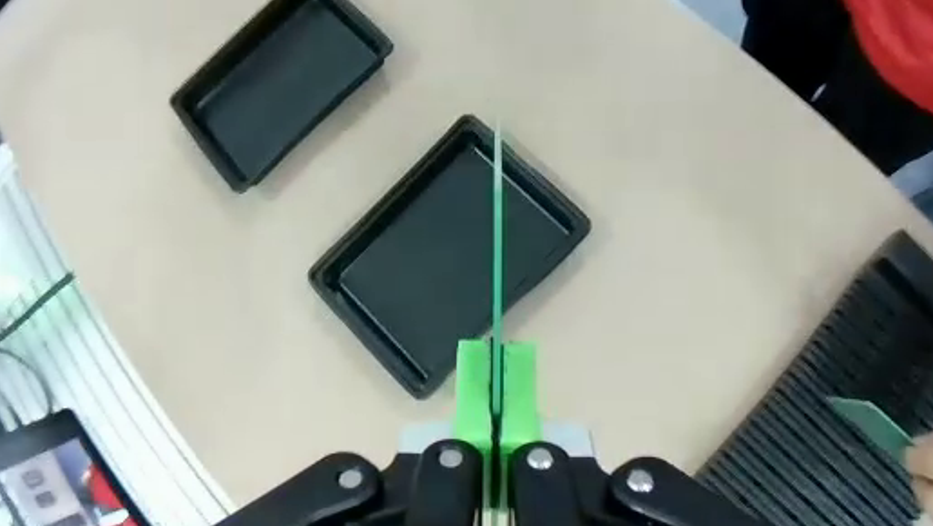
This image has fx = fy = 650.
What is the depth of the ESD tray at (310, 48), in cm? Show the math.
Physical size ≈ 19.1 cm
Edge pixels: (203, 150), (354, 5)
Size in pixels = √((354 − 203)² + (150 − 5)²) = 209 px
Distance from the camera = focal length × physical size ÷ size in pixels = 650 × 19.1 ÷ 209 = 59.4 cm
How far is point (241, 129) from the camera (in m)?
0.584
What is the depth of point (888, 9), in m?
0.554
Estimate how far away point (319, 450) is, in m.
0.499
